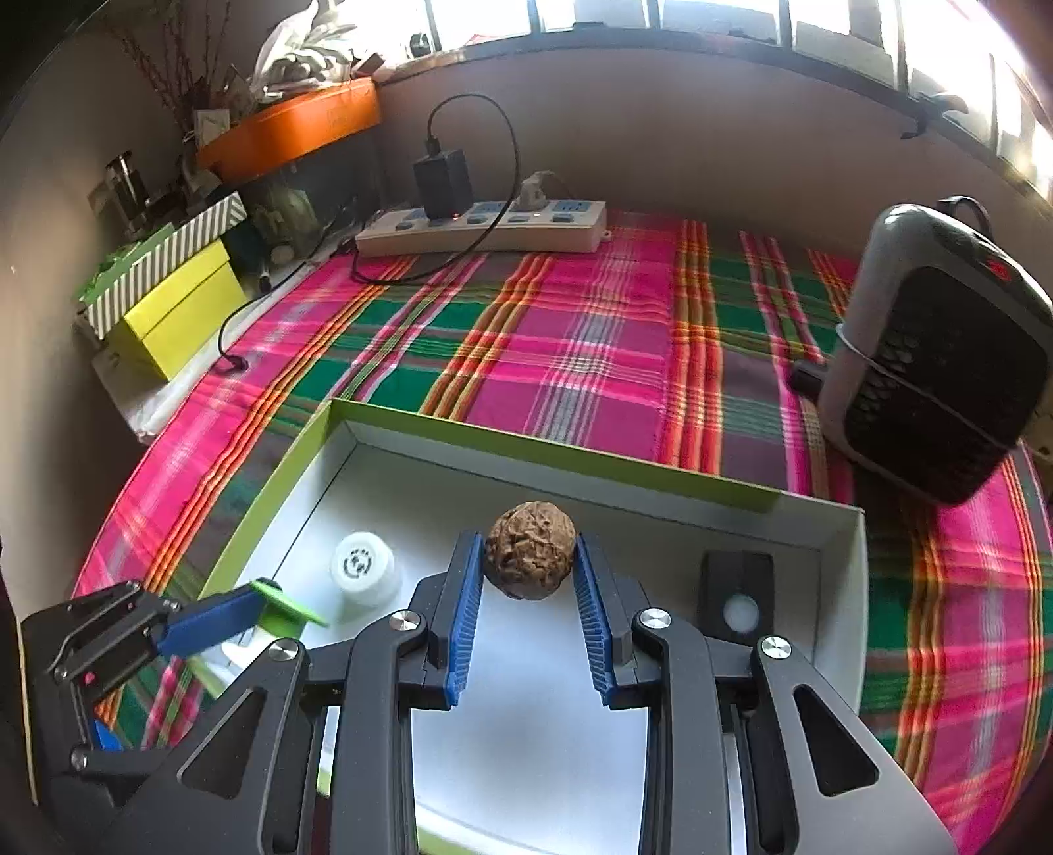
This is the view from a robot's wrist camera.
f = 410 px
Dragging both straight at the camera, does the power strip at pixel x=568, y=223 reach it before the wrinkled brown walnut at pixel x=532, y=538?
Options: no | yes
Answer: no
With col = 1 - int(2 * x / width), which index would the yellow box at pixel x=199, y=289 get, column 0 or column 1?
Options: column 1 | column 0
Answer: column 1
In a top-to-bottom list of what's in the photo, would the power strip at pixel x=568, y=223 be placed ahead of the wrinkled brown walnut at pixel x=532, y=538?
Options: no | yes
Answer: yes
